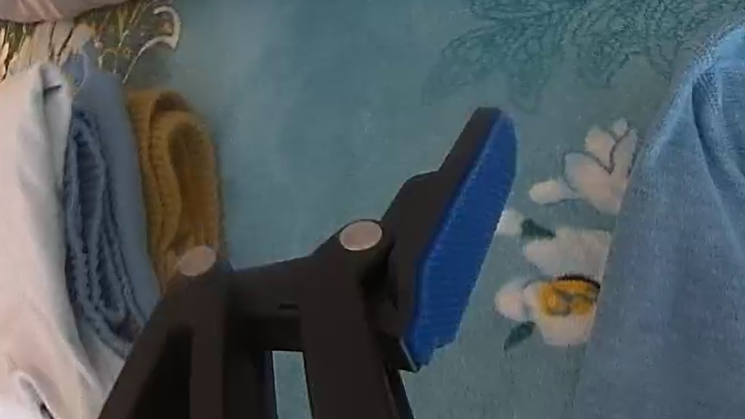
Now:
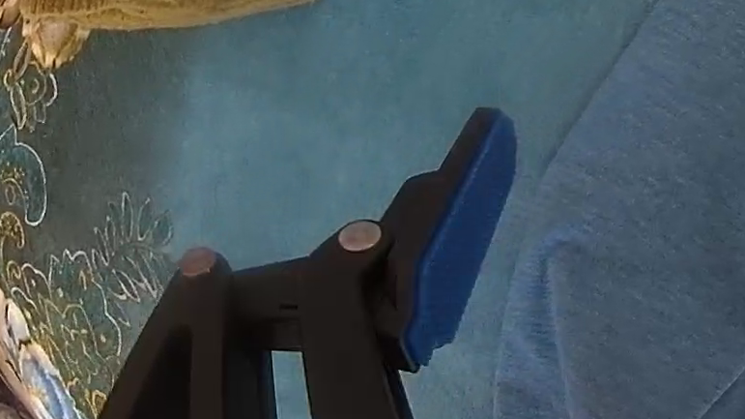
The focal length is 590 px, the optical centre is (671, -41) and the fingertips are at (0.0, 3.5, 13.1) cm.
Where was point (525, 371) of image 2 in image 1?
out of view
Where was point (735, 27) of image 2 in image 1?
[660, 418]
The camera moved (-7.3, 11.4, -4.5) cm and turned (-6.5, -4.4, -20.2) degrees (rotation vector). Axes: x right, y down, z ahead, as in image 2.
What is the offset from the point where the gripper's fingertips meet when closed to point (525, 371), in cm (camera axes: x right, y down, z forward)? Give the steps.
Match in image 1: out of view, so can't triangulate
Depth by eye ≈ 19.2 cm
Right of the camera ≈ -5.9 cm
Down from the camera ≈ 16.7 cm
Offset = (right, down, depth) - fingertips = (-5.9, 16.7, 19.2) - (0.0, 3.5, 13.1) = (-5.9, 13.2, 6.1) cm
Between the fingers? no
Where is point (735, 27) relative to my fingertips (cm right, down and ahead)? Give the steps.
Match in image 1: (660, 418)
Lens distortion: too large to triangulate
Depth by eye ≈ 24.1 cm
Right of the camera = (x - centre x) · depth / focal length = (735 - 671) · 24.1 / 590 = 2.6 cm
Down from the camera = (y - centre y) · depth / focal length = (27 - (-41)) · 24.1 / 590 = 2.8 cm
Offset = (right, down, depth) - fingertips = (2.6, 2.8, 24.1) - (0.0, 3.5, 13.1) = (2.6, -0.7, 11.0) cm
Between the fingers? no
